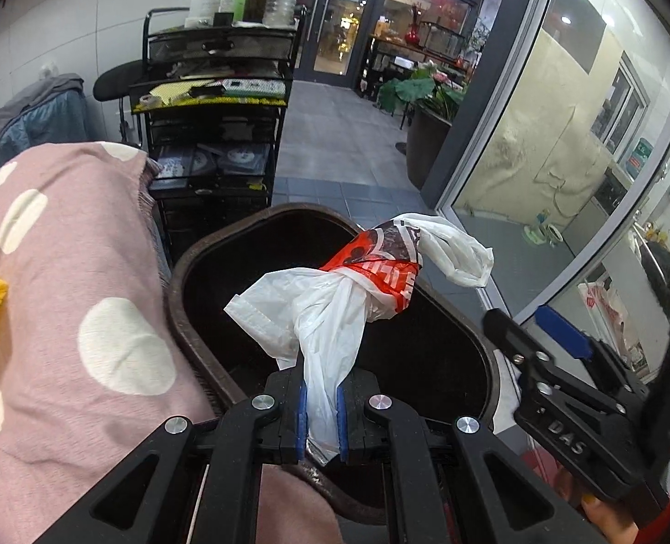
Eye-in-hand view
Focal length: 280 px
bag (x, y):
(345,304)
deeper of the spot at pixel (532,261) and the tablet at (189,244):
Not in frame.
